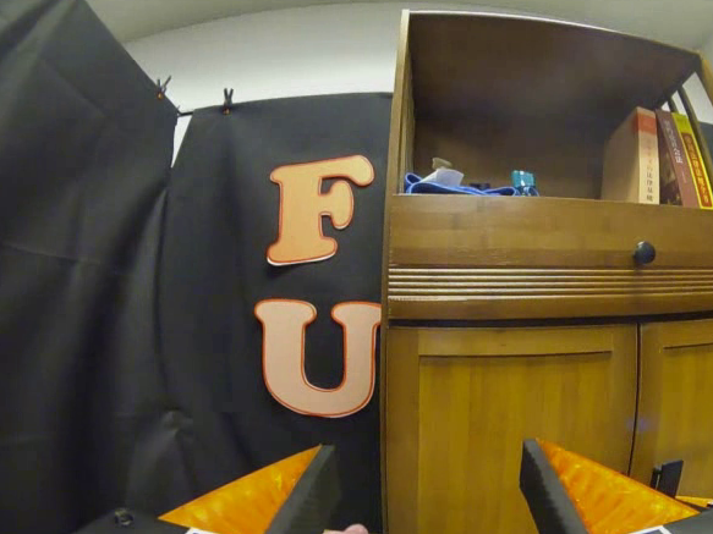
[request] Taking 30 in as the threshold, is pixel (377,65) beyond it from the camera? Format: JSON
[reply] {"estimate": true}
[request] Taking 30 in as the threshold, is pixel (217,94) beyond it from the camera? Format: JSON
[reply] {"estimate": true}
[request] Taking 30 in as the threshold, is pixel (253,10) beyond it from the camera? Format: JSON
[reply] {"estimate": true}
[request] Taking 50 in as the threshold, is pixel (524,130) beyond it from the camera? Format: JSON
[reply] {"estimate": false}
[request] Taking 30 in as the threshold, is pixel (650,280) beyond it from the camera? Format: JSON
[reply] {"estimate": false}
[request] Taking 30 in as the threshold, is pixel (208,313) beyond it from the camera? Format: JSON
[reply] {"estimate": true}
